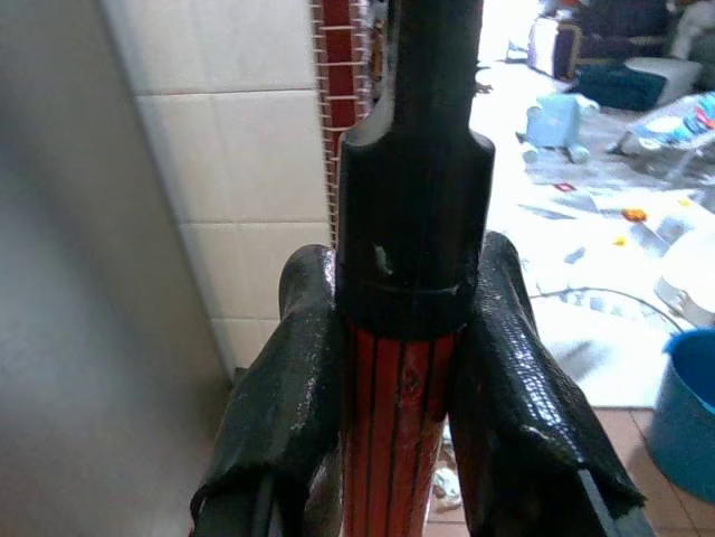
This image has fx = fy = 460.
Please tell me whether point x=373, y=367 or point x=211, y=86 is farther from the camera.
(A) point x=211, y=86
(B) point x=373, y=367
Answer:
A
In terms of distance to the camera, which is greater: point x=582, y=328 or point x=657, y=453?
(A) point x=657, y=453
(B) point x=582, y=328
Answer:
B
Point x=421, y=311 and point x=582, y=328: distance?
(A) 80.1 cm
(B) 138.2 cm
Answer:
B
